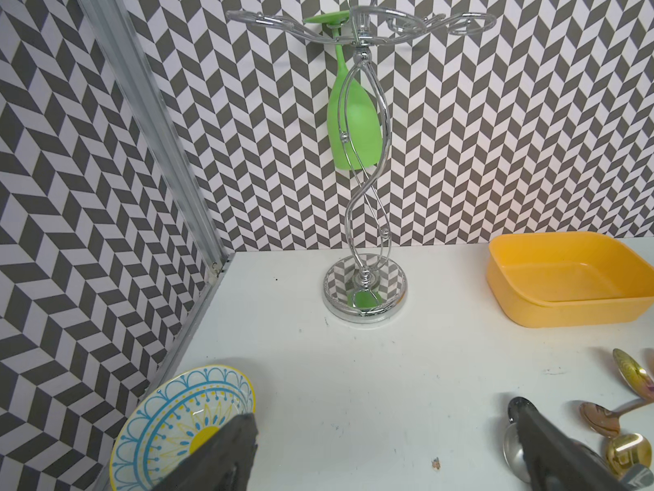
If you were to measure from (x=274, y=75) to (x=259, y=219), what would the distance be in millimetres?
237

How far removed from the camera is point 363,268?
46.4 centimetres

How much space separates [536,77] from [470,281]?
0.321 metres

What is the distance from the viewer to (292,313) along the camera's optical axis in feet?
1.531

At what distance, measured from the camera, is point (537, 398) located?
29.9 cm

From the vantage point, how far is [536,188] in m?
0.484

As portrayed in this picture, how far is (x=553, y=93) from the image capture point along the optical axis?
39.9 cm

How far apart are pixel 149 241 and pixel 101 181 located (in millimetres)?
101

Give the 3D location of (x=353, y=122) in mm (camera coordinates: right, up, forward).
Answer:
(41, 155, 385)

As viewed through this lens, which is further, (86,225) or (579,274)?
(579,274)

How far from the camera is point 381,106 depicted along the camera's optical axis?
30.0 centimetres

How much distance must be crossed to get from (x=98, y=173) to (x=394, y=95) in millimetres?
410

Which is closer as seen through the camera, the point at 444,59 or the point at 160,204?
the point at 444,59

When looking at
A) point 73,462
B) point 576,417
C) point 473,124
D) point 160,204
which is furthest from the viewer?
point 160,204

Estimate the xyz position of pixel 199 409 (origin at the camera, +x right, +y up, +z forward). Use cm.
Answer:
(-14.2, -17.8, 33.4)

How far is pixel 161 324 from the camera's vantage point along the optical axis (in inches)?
19.30

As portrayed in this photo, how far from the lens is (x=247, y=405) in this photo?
0.309 m

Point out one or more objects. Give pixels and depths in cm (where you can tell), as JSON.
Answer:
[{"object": "chrome glass rack", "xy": [362, 293]}, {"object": "patterned bowl", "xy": [178, 420], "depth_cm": 32.1}]
